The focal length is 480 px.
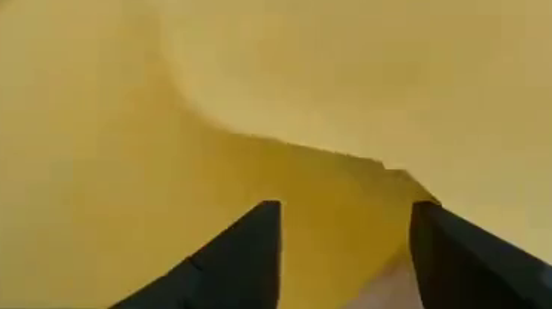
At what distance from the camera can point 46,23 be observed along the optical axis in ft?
0.967

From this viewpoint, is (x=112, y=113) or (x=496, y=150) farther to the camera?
(x=112, y=113)

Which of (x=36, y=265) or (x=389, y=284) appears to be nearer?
(x=389, y=284)

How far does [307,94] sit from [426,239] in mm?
143

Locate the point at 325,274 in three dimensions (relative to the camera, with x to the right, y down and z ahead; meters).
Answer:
(0.020, 0.049, 0.196)

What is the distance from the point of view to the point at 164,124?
0.245m

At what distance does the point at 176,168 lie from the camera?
0.233 metres

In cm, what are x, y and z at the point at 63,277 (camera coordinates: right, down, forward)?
(-9.9, 5.7, 22.7)

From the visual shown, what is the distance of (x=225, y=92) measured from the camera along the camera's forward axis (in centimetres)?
24.2

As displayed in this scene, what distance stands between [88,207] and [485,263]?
206 millimetres

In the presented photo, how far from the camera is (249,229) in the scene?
8.5cm

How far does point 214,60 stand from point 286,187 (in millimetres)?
82

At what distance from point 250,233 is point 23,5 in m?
0.293

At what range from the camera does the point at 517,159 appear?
19.1cm

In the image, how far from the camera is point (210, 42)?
0.256 meters

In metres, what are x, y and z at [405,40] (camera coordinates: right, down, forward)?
(0.062, -0.054, 0.226)

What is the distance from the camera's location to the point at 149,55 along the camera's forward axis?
264 millimetres

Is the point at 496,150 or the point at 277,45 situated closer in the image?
the point at 496,150

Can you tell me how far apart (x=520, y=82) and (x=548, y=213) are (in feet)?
0.190

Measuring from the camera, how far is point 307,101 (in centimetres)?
22.8

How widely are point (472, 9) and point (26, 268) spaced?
245 mm
